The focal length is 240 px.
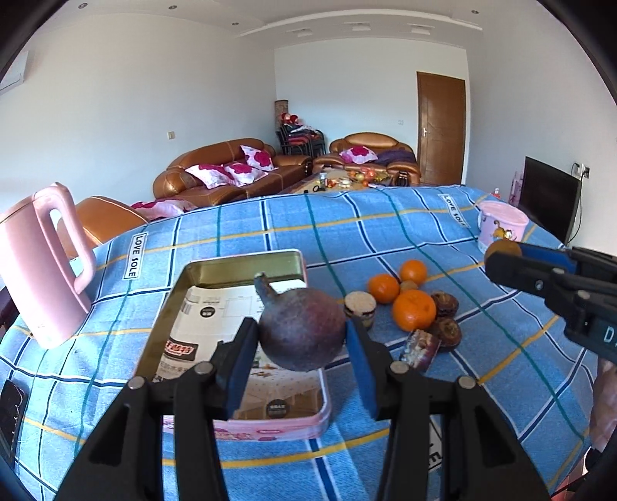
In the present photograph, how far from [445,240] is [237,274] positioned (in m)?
0.360

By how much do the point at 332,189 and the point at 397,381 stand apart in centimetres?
181.3

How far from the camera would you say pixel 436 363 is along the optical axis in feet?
0.596

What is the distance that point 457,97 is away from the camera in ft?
8.372

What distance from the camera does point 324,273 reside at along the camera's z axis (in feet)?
1.041

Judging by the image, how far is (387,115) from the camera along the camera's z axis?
3.216 meters

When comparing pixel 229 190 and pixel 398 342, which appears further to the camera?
pixel 229 190

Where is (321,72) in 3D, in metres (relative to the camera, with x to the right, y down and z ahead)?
(0.353, -3.391, 3.154)

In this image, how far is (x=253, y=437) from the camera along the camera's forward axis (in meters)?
0.131

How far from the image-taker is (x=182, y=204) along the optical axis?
1.378 meters

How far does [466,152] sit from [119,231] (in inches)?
182.18

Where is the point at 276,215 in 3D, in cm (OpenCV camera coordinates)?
(-4.2, -8.0, 38.6)

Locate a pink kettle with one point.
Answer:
(42,270)

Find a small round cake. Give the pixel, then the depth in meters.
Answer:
(361, 306), 0.221 meters

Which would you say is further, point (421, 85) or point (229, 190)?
point (421, 85)

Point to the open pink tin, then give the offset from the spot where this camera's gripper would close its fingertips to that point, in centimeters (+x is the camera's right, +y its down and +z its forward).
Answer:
(247, 266), offset (-6.7, -3.1, 15.8)

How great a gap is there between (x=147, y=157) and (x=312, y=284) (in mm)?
2543

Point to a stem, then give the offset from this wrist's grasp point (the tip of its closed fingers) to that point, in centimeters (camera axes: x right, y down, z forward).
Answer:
[267, 292], offset (-1.7, -2.0, -1.1)

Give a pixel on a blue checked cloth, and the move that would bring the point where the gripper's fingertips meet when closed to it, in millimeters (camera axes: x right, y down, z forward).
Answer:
(347,231), offset (76, -88, 251)

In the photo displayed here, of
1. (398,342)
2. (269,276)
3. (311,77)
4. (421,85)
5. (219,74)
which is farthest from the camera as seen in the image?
(311,77)

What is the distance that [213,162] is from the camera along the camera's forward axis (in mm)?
2402

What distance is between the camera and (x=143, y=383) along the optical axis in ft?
0.202
